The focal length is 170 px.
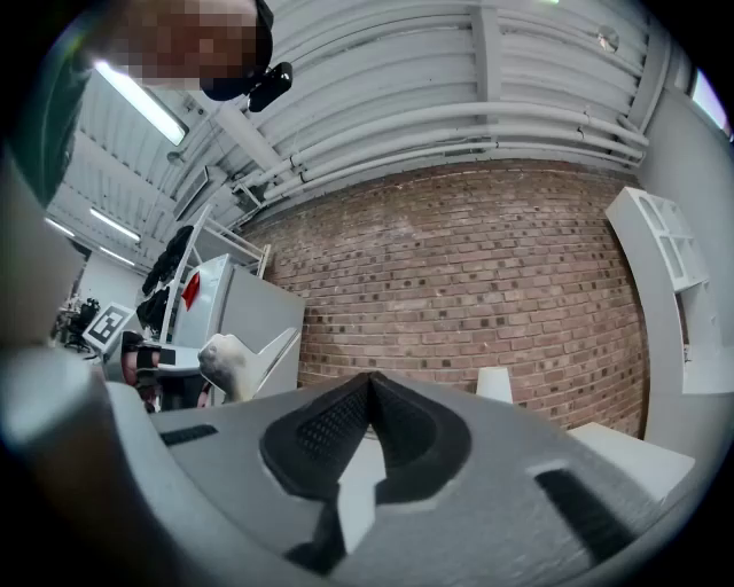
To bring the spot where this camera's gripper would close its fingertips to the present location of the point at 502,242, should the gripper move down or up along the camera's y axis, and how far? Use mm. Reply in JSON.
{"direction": "up", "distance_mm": 309}

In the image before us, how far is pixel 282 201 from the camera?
5.710ft

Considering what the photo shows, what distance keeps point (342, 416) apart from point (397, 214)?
3.891 feet

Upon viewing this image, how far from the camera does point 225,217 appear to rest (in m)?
1.736

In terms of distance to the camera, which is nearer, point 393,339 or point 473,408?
point 473,408

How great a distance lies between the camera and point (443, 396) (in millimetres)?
74

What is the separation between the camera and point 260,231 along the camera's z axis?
1720 millimetres

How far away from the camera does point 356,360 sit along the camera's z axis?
883 millimetres

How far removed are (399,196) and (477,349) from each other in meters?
1.082

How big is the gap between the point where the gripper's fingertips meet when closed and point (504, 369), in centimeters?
70.6

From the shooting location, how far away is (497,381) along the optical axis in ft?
1.662

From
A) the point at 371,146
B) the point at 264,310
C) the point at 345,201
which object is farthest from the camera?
the point at 345,201

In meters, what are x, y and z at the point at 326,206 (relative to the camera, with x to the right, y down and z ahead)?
(-0.373, -0.718, 1.405)

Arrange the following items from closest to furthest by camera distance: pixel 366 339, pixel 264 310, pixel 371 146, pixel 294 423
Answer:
pixel 294 423 < pixel 264 310 < pixel 366 339 < pixel 371 146

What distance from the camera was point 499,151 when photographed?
0.931 meters

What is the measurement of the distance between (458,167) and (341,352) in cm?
151.6

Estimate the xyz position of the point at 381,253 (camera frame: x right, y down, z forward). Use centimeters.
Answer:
(7.5, -21.6, 104.3)

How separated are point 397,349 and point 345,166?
1.333 metres

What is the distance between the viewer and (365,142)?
1.155 metres

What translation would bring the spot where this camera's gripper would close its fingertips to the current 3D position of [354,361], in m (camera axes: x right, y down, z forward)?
(-0.069, 0.335, 0.777)

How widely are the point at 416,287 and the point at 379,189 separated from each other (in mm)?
865

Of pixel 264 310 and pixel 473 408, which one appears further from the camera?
pixel 264 310

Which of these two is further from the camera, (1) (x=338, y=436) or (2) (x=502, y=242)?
(2) (x=502, y=242)

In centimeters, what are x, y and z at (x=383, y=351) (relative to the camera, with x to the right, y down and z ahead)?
(7.4, 31.7, 85.0)

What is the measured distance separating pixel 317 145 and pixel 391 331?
1.378 meters

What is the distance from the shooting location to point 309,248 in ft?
4.259

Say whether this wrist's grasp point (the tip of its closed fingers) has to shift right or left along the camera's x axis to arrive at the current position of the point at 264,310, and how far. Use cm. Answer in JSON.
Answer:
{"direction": "left", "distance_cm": 49.4}
